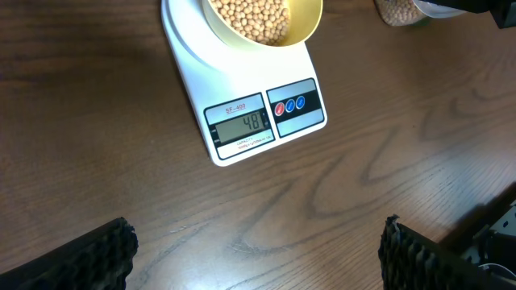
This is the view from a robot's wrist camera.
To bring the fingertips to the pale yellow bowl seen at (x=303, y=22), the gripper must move 4 centimetres right, 7 centimetres up and 22 centimetres forward.
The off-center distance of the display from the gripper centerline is 3 centimetres left.
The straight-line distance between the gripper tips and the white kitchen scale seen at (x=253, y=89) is 21 centimetres.
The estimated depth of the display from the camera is 27 centimetres.
